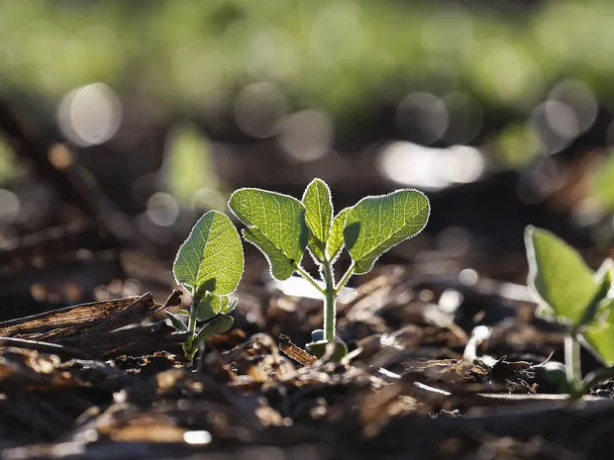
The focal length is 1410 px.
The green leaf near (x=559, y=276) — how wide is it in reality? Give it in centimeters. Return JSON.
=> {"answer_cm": 2.1}
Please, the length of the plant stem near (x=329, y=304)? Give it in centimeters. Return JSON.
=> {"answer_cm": 3.2}
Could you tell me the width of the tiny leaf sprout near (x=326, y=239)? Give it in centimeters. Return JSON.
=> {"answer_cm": 6.3}
